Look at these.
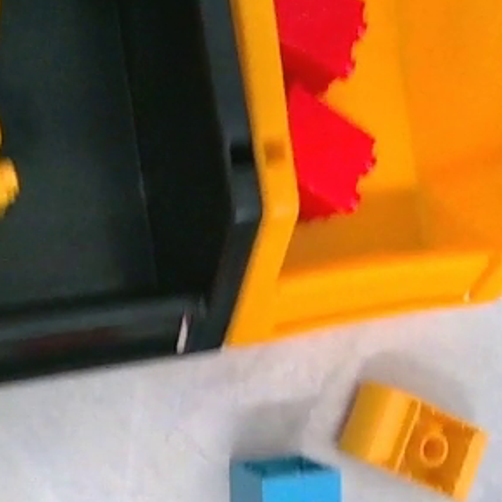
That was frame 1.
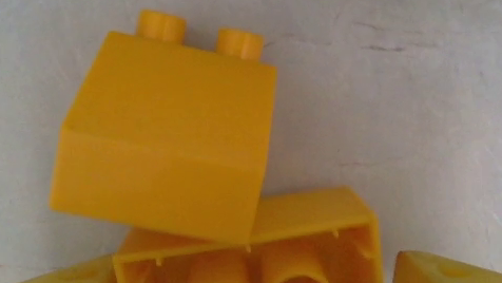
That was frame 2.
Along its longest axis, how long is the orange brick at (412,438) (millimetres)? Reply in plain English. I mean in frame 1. About 60 mm.
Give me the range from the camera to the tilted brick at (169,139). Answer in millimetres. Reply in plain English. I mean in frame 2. It's roughly 63 mm from the lens.
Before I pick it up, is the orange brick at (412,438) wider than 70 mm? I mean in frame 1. No
